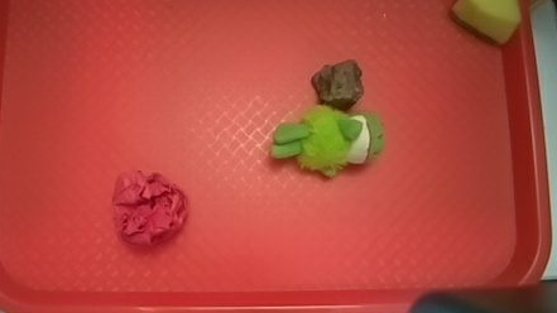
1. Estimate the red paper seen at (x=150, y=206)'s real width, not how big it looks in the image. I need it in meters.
Approximately 0.05 m
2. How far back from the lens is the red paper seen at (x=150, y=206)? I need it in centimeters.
Approximately 27 cm
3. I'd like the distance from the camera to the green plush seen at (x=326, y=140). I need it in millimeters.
Approximately 262 mm
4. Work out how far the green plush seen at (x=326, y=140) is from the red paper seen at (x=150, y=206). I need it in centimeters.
Approximately 12 cm
